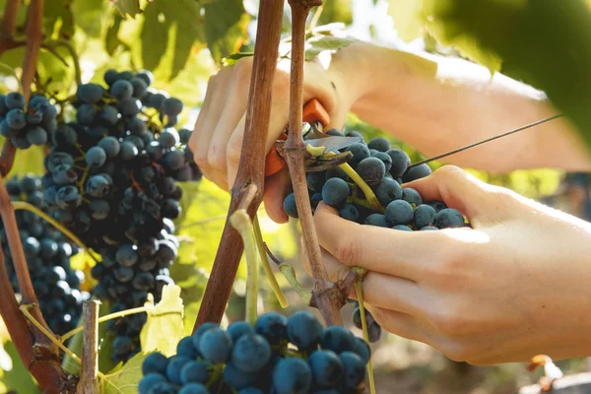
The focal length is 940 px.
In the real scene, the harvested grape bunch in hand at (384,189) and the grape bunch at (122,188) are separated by 23.9 centimeters, point to point.
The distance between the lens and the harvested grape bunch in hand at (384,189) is 49.4 centimeters.
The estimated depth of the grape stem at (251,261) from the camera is 38.5 centimeters.
